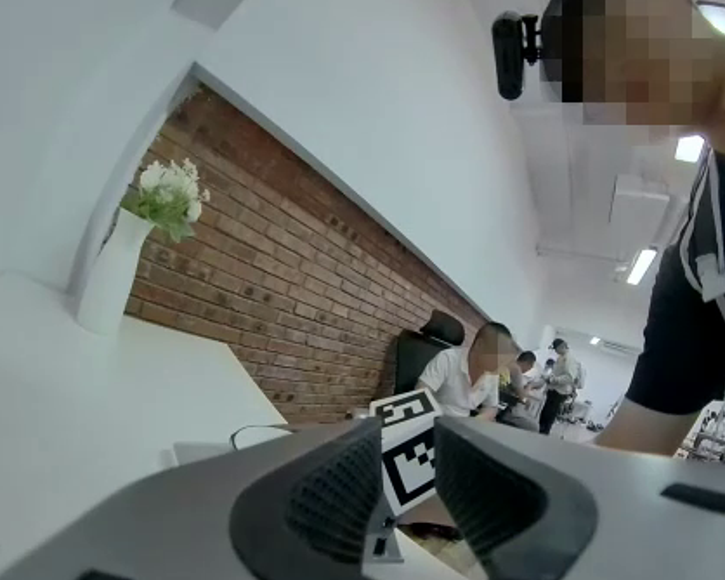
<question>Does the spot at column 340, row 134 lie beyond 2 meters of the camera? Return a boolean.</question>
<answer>False</answer>
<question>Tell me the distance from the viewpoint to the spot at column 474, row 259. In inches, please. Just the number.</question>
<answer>68.5</answer>
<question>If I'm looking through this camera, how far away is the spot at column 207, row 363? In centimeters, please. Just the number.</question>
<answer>53.3</answer>
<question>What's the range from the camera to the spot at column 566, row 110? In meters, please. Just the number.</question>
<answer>1.352</answer>
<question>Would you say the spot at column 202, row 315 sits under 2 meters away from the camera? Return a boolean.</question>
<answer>True</answer>
